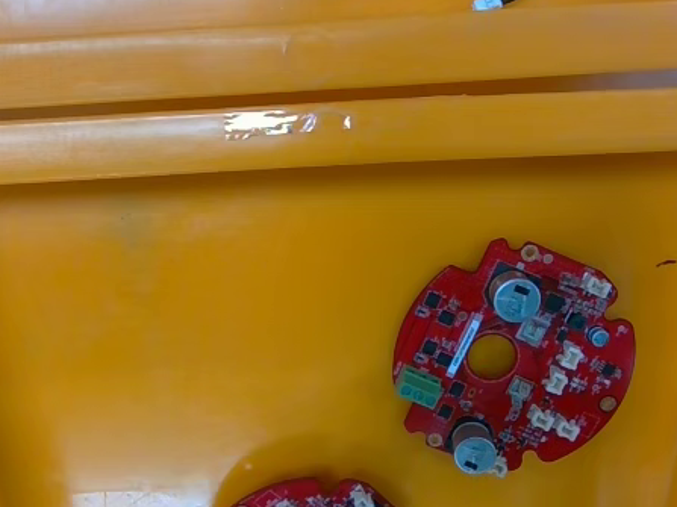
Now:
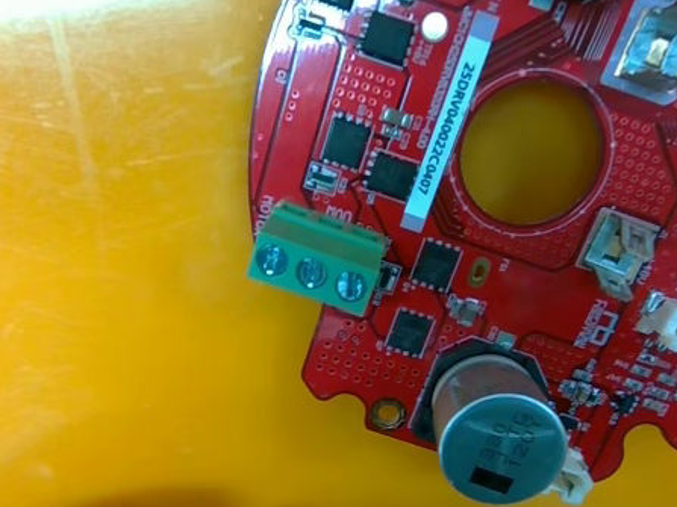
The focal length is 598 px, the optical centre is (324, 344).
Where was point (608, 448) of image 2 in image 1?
[516, 458]
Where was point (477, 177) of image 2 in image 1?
[473, 359]
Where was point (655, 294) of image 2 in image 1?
[533, 405]
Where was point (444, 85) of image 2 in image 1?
[464, 333]
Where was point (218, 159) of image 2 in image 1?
[383, 347]
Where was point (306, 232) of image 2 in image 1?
[416, 381]
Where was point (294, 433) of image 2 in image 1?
[396, 445]
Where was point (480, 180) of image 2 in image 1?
[474, 360]
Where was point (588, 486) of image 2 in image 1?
[506, 471]
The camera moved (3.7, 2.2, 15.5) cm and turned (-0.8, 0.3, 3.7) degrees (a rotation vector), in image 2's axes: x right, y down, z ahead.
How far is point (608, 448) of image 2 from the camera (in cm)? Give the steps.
Match in image 1: (516, 458)
Lens distortion: small
Without the rotation = (516, 458) rotated by (0.8, -0.3, -3.7) degrees = (519, 437)
Shift in x = 519 - 608 = -89 px
Pixels from centre = 519 - 324 = 195 px
Depth = (focal length · move right - pixels from centre · move ahead) / shift = (598 · 3.7 - 195 · 15.5) / (-89) = (2212.6 - 3022.5) / (-89) = -809.9 / (-89) = 9.1 cm
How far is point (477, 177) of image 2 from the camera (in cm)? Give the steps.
Match in image 1: (473, 359)
Lens distortion: small
Without the rotation = (473, 359) rotated by (0.8, -0.3, -3.7) degrees = (470, 341)
Shift in y = 341 - 177 = 164 px
Pixels from centre = 341 - 344 = -3 px
Depth = (focal length · move down - pixels from centre · move ahead) / shift = (598 · 2.2 - (-3) · 15.5) / 164 = (1315.6 - (-46.5)) / 164 = 1362.1 / 164 = 8.3 cm
